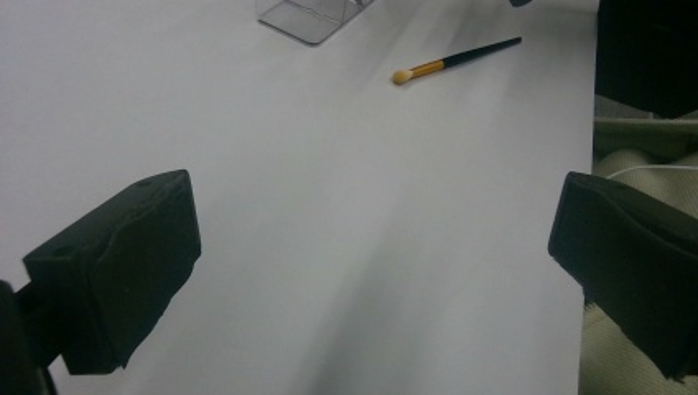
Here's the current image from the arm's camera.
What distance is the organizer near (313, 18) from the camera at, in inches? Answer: Roughly 11.5 in.
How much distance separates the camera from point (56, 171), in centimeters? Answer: Roughly 18.5 cm.
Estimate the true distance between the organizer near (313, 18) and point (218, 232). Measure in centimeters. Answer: Roughly 20.3 cm.
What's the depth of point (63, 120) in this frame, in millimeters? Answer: Roughly 204 mm.
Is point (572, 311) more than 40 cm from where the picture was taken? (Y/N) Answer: N.
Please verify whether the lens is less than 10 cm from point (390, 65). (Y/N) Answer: N.
